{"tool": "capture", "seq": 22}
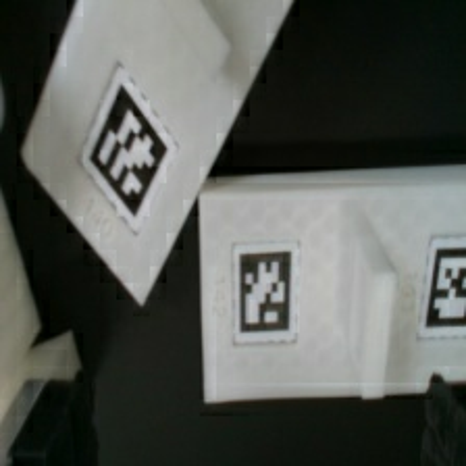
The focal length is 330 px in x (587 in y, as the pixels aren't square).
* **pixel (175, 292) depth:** 14.4 cm
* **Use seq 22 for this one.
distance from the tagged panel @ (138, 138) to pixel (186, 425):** 8.4 cm
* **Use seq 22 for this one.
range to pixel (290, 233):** 12.4 cm
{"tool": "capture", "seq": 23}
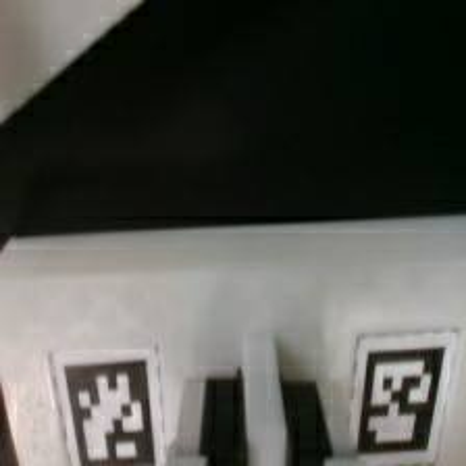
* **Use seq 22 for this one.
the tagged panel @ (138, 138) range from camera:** 11.7 cm
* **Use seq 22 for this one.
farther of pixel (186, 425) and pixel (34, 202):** pixel (186, 425)
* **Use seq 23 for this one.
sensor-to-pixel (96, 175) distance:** 8.1 cm
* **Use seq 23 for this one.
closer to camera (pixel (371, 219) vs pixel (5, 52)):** pixel (5, 52)
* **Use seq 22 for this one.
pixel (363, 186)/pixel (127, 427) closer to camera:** pixel (363, 186)
